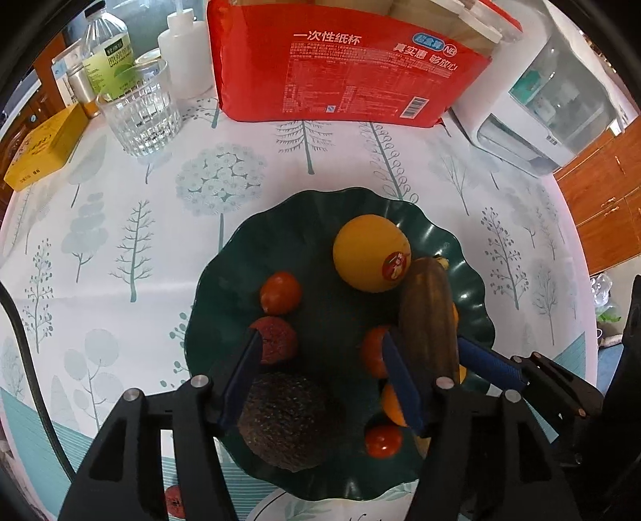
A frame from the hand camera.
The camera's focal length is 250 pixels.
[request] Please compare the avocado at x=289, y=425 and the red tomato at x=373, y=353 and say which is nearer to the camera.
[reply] The avocado
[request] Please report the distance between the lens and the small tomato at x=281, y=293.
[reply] Approximately 16 centimetres
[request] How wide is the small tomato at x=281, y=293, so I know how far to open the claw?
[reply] Approximately 3 centimetres
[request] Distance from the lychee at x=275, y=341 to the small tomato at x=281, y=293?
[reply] Approximately 3 centimetres
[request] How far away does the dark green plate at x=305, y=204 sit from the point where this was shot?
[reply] Approximately 18 centimetres
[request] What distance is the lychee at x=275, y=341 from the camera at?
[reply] Approximately 15 centimetres
